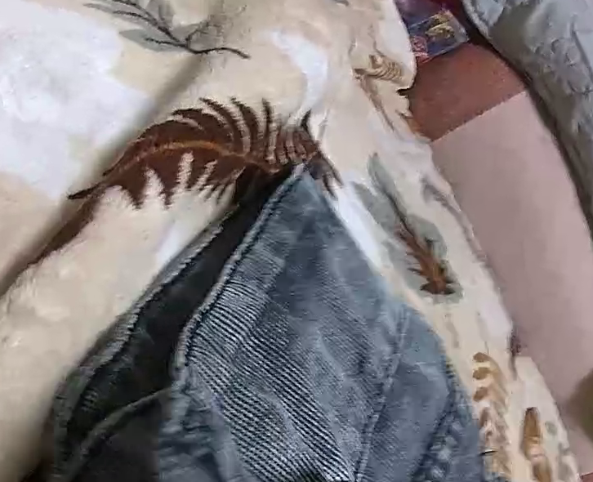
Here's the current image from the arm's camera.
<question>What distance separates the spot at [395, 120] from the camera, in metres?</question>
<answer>0.506</answer>
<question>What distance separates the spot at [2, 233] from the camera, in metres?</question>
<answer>0.103</answer>
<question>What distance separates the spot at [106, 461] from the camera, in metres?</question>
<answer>0.088</answer>
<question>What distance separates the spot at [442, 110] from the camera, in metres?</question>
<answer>0.635</answer>
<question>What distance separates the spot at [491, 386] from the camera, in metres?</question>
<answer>0.410</answer>
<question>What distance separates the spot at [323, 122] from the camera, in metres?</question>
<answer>0.308</answer>
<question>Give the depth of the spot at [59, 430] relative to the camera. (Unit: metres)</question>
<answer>0.089</answer>
